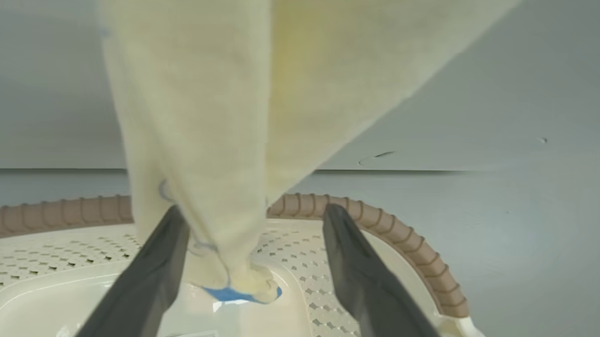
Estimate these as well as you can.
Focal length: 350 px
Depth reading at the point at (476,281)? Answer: 36.6 cm
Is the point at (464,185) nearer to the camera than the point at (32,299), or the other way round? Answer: the point at (32,299)
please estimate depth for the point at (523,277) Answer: 39.3 cm
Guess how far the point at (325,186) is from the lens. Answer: 30.9 cm
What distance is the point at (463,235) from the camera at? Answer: 36.9 cm
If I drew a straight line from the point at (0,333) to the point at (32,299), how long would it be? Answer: 3.3 cm
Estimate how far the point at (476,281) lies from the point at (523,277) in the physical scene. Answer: 6.7 cm
